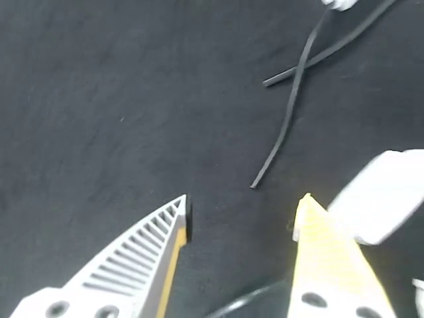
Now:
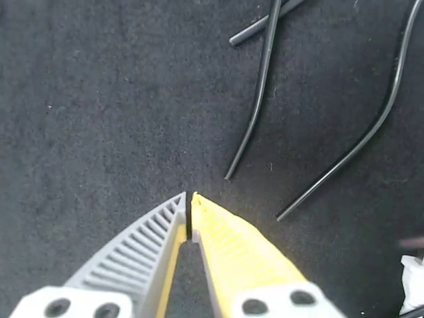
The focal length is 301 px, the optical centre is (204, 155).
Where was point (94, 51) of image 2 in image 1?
[163, 83]
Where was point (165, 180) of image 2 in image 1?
[201, 184]
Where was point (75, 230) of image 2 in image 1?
[115, 220]
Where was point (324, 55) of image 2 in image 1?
[338, 99]
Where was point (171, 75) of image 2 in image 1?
[217, 104]
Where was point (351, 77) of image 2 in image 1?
[360, 116]
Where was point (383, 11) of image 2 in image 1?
[384, 72]
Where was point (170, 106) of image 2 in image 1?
[213, 126]
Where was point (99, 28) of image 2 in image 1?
[169, 68]
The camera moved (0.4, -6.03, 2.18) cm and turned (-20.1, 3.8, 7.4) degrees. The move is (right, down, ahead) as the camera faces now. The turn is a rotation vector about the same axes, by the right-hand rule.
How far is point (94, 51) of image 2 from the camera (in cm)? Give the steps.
Same point in image 1: (163, 83)
Lens distortion: small
Without the rotation = (163, 83) rotated by (20.1, -3.8, -7.4) degrees = (116, -37)
Parallax in y = -37 - 51 = -88 px
Pixels from centre = -37 - 155 = -192 px
Depth = (focal length * move down - pixels from centre * move ahead) / parallax = (301 * (-6.03) - (-192) * 2.18) / (-88) = (-1815.03 - (-418.56)) / (-88) = -1396.47 / (-88) = 15.9 cm
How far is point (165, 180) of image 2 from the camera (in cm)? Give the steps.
Same point in image 1: (201, 184)
Lens distortion: small
Without the rotation = (201, 184) rotated by (20.1, -3.8, -7.4) degrees = (177, 78)
Parallax in y = 78 - 180 = -102 px
Pixels from centre = 78 - 155 = -77 px
Depth = (focal length * move down - pixels from centre * move ahead) / parallax = (301 * (-6.03) - (-77) * 2.18) / (-102) = (-1815.03 - (-167.86)) / (-102) = -1647.17 / (-102) = 16.1 cm
